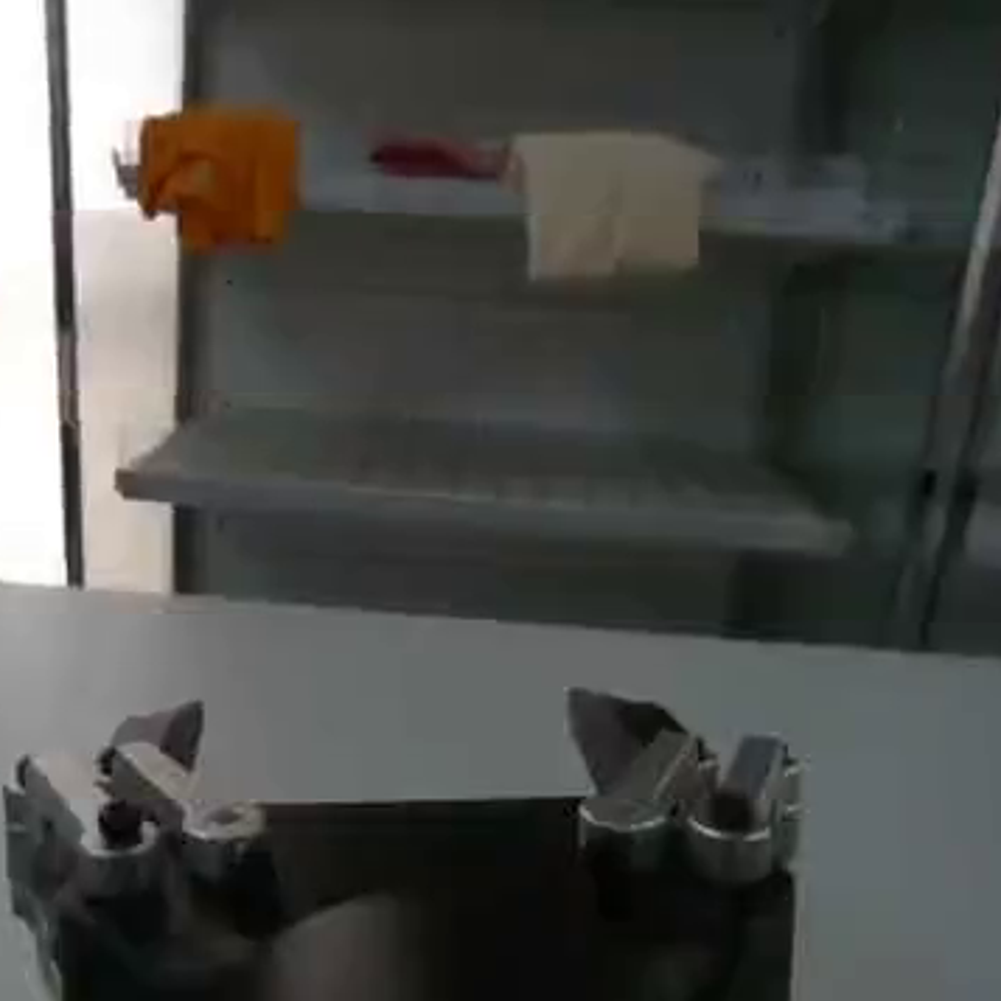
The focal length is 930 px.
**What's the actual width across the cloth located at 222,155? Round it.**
7 in

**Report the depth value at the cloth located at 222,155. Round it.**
41 in

